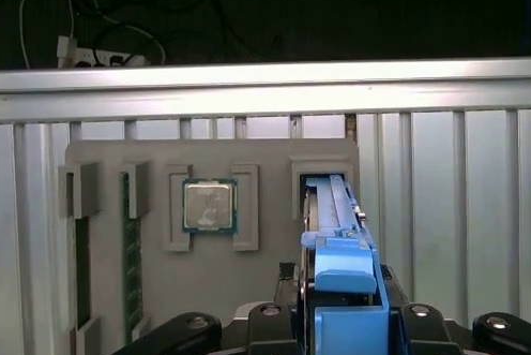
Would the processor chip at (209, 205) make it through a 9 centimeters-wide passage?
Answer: Yes
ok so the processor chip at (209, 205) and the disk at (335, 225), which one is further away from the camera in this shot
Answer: processor chip
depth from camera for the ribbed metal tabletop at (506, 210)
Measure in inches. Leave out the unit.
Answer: 12.4
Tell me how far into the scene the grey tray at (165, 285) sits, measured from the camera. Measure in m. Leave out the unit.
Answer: 0.299
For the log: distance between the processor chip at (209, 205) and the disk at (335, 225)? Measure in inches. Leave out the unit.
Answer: 5.9
